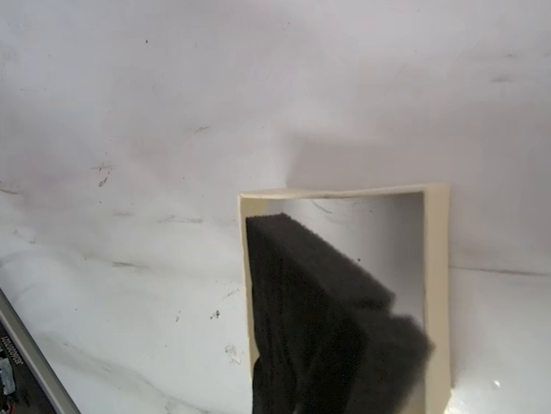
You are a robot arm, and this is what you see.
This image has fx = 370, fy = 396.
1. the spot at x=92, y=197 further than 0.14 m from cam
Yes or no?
yes
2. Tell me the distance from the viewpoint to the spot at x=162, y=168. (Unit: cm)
approximately 25.3 cm
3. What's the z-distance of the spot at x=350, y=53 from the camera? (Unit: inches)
approximately 6.6 in
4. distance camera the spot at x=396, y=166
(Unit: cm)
approximately 15.6 cm
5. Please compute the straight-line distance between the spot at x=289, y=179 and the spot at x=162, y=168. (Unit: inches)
approximately 4.1 in
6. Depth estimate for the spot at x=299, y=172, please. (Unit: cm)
approximately 18.7 cm
